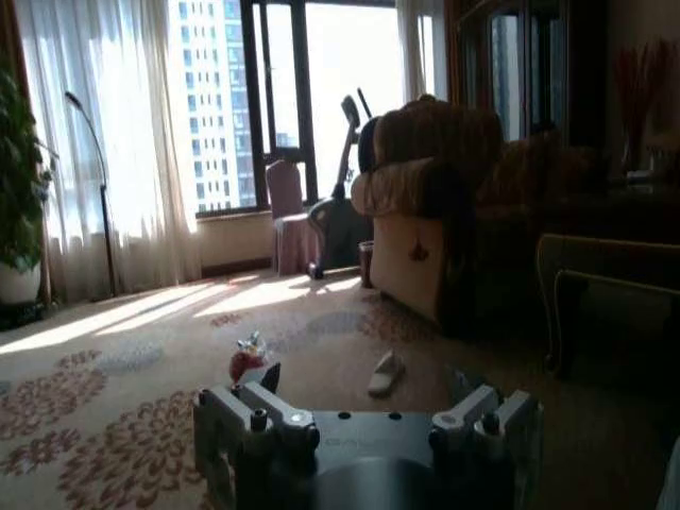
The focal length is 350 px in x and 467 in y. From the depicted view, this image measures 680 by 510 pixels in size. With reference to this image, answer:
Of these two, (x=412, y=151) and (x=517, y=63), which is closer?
(x=412, y=151)

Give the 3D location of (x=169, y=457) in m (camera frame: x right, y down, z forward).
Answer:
(-0.549, 0.464, 1.078)

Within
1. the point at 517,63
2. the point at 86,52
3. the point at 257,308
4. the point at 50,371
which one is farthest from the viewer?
the point at 517,63

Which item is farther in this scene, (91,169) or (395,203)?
(91,169)

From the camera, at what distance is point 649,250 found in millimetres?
974

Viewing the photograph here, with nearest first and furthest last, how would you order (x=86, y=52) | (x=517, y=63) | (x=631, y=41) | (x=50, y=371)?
(x=50, y=371) → (x=631, y=41) → (x=86, y=52) → (x=517, y=63)

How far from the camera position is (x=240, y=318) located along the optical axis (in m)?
2.294

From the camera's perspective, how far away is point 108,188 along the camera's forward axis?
332.2 centimetres

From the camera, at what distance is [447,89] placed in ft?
14.085

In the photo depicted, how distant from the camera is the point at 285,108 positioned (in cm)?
402.2

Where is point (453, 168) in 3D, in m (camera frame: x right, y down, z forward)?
(0.508, -0.322, 1.629)

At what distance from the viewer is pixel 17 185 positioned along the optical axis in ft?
8.370

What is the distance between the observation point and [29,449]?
3.889ft

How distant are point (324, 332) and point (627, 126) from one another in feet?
8.976

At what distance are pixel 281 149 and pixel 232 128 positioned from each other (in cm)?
55.9

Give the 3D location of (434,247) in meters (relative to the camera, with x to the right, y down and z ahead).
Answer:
(0.441, -0.047, 1.719)

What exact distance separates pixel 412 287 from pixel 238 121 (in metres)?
2.816

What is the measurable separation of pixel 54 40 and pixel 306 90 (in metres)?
2.374

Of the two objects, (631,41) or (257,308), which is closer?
(257,308)

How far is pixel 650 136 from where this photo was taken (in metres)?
2.617

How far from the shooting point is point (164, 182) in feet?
11.369

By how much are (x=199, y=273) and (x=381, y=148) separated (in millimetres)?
2373

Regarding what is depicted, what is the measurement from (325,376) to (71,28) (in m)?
3.574
